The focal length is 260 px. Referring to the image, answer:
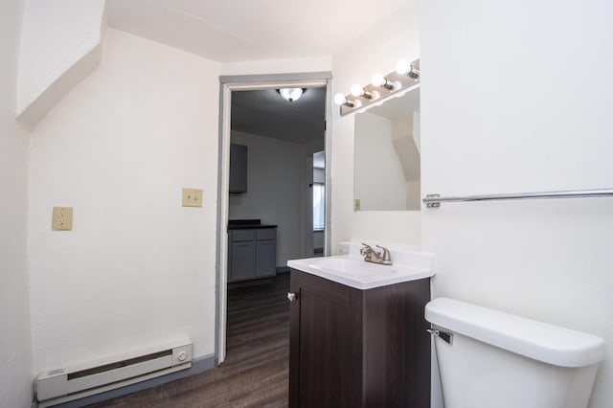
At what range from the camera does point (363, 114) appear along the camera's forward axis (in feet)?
5.23

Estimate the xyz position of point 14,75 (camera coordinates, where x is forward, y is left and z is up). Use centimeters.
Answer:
(112, 123, 54)

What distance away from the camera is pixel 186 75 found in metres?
1.77

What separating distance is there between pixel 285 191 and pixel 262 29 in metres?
3.23

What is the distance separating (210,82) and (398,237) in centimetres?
162

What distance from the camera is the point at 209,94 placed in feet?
6.07

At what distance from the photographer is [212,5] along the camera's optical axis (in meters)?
1.36

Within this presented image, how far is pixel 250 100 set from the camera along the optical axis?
2912 millimetres

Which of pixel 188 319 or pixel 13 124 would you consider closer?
pixel 13 124

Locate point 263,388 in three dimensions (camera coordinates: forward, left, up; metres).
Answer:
(1.58, 0.25, -1.10)

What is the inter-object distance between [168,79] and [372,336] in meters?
1.86

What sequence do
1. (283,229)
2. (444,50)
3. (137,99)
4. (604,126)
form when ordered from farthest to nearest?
(283,229)
(137,99)
(444,50)
(604,126)

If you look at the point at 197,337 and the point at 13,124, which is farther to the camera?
the point at 197,337

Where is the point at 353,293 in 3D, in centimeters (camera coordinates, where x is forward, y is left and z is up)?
(94, -17, -32)

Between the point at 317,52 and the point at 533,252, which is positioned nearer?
the point at 533,252

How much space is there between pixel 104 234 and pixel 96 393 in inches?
33.8

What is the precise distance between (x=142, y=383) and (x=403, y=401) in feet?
4.88

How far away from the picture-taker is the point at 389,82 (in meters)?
1.39

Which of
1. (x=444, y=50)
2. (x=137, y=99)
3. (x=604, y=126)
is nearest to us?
(x=604, y=126)

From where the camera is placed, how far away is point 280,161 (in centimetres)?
461

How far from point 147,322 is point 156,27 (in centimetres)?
174

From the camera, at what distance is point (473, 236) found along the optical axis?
0.96 metres

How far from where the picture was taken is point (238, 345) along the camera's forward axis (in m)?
2.11
